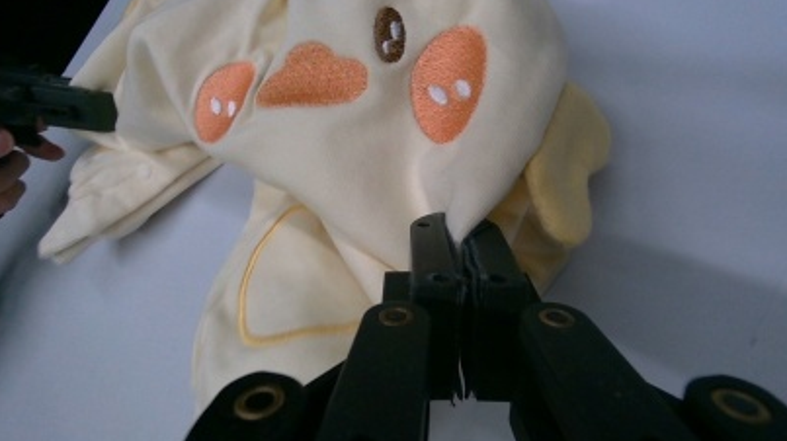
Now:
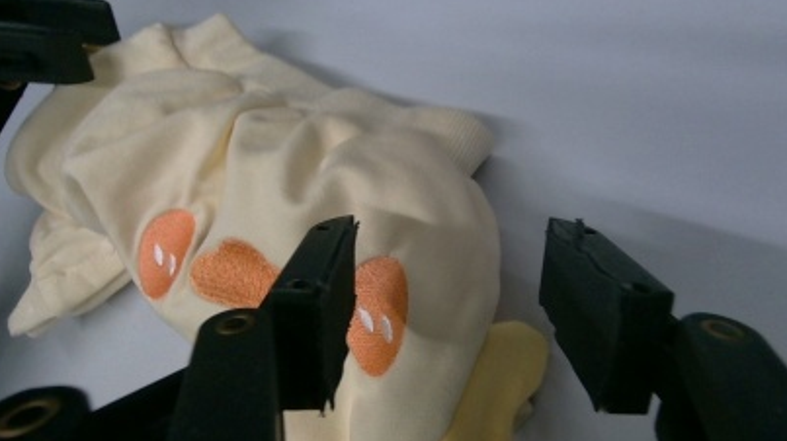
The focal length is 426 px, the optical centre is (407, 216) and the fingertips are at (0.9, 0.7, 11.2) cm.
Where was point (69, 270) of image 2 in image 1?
[105, 192]
